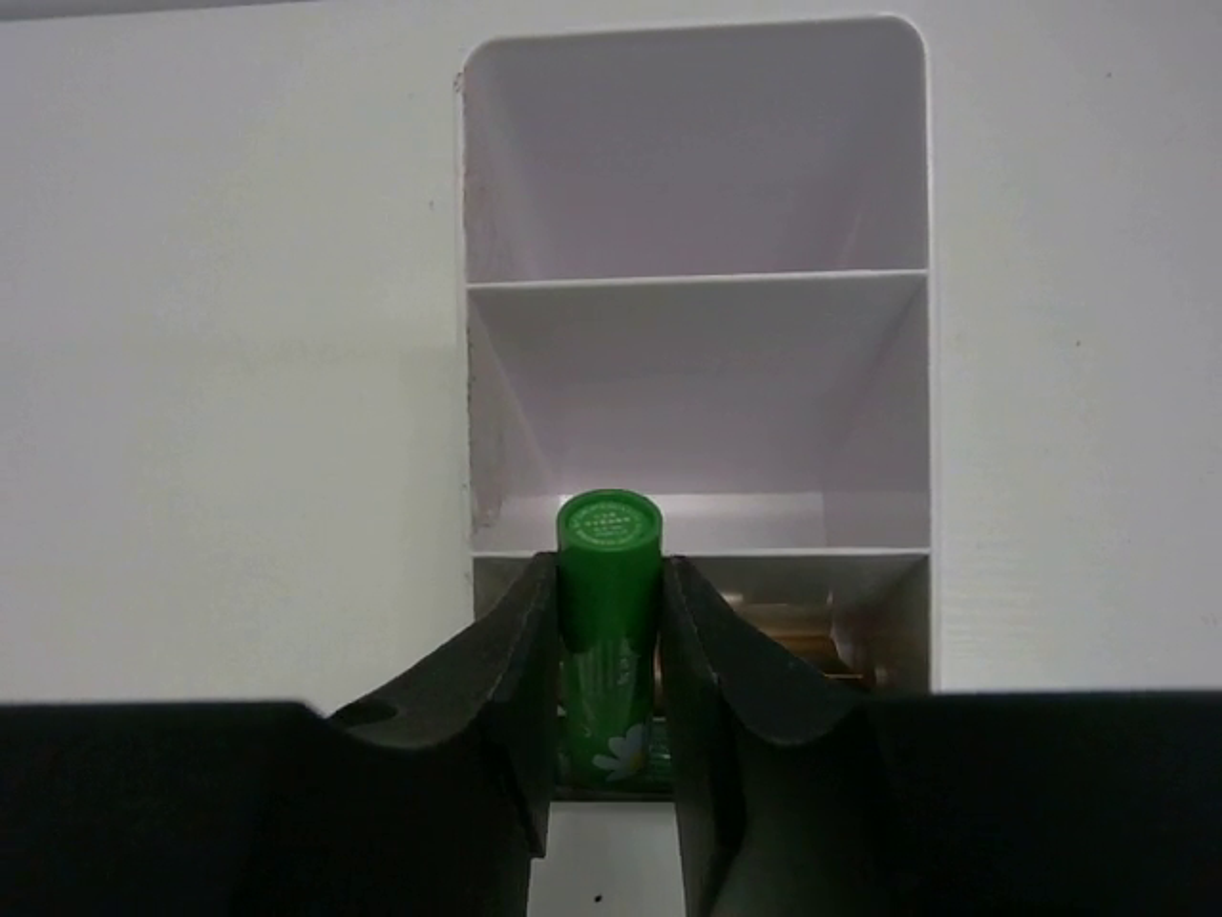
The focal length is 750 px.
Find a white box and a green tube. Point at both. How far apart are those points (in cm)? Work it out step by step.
White box: at (697, 283), depth ≈ 15.0 cm
Green tube: at (610, 608), depth ≈ 13.2 cm
Difference across the image ≈ 6.4 cm
Depth difference = 15.0 - 13.2 = 1.8 cm
Straight-line distance = √(difference across the image² + depth difference²) = √(6.4² + 1.8²) = 6.6 cm
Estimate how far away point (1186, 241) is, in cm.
28.2
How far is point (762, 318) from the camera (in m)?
0.160
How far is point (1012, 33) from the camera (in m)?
0.334
